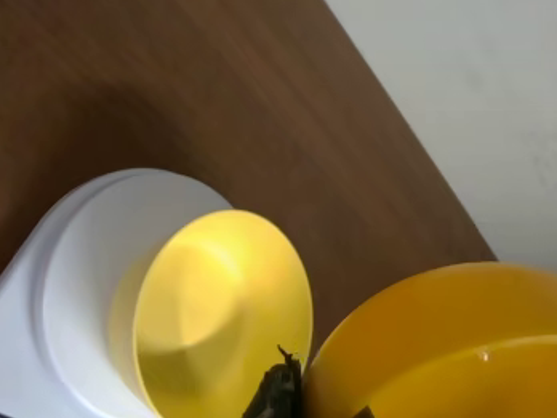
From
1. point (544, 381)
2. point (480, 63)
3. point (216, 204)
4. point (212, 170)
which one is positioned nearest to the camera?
point (544, 381)

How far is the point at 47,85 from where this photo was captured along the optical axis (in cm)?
30.7

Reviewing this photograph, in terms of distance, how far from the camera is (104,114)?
329 millimetres

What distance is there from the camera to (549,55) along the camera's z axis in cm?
45.6

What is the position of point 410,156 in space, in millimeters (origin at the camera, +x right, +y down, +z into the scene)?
(154, -61, 592)

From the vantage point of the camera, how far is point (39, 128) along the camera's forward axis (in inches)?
11.82

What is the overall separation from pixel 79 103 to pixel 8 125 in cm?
4.3

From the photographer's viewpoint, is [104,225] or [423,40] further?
[423,40]

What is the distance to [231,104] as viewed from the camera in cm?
40.5

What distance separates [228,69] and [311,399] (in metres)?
0.355

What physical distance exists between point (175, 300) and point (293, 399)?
23.0cm

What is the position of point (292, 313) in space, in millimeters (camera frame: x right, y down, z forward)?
(9, 63, 315)

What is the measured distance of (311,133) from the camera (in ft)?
1.541

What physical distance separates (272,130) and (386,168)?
0.559ft

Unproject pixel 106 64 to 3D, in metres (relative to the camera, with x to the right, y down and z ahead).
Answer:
(-0.106, -0.090, 0.334)

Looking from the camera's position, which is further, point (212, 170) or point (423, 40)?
point (423, 40)

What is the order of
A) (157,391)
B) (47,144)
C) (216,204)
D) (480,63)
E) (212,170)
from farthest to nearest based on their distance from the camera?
1. (480,63)
2. (212,170)
3. (216,204)
4. (47,144)
5. (157,391)

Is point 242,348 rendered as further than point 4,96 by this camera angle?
Yes

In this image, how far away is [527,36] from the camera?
450 millimetres

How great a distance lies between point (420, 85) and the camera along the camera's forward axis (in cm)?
54.3

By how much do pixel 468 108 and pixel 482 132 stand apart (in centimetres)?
3.8

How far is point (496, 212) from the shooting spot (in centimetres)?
66.1

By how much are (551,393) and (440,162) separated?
0.545 meters
